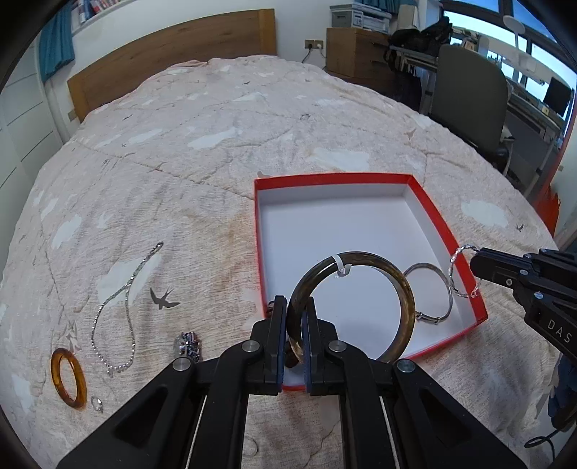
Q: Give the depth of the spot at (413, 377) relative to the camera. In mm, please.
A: 56 millimeters
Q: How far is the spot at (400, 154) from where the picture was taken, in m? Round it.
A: 0.35 meters
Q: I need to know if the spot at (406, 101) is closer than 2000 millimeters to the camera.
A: yes
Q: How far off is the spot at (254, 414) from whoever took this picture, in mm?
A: 137 millimeters
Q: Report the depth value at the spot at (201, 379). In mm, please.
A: 63 millimeters
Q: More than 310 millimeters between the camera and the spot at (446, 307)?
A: no
